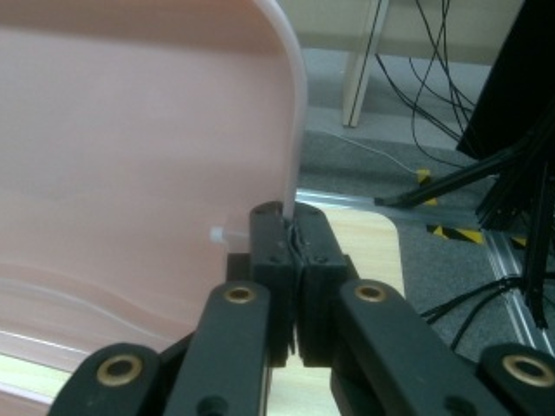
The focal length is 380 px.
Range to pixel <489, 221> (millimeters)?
1227 mm
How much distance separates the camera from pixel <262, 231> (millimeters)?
94 mm
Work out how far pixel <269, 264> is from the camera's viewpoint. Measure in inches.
3.1 in
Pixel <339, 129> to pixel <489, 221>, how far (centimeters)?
65.1 cm
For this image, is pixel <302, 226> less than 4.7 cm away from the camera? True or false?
false
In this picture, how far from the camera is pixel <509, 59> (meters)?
1.036 m
